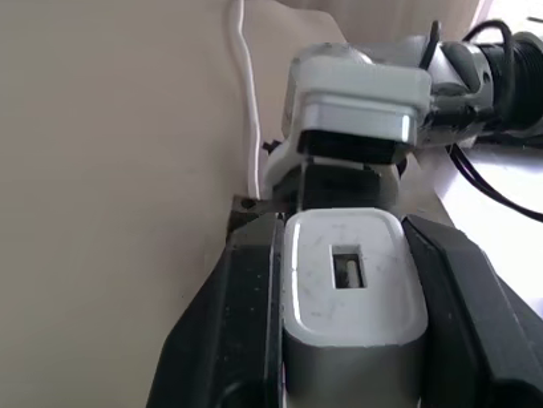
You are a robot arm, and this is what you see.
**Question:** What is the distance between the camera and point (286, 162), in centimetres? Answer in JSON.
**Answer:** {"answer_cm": 23}

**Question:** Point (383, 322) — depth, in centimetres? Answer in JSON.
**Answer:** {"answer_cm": 8}

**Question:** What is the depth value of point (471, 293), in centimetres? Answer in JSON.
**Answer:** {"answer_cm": 7}

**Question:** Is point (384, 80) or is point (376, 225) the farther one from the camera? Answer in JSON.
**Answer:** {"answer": "point (384, 80)"}

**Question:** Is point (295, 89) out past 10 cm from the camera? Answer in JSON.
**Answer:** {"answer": true}

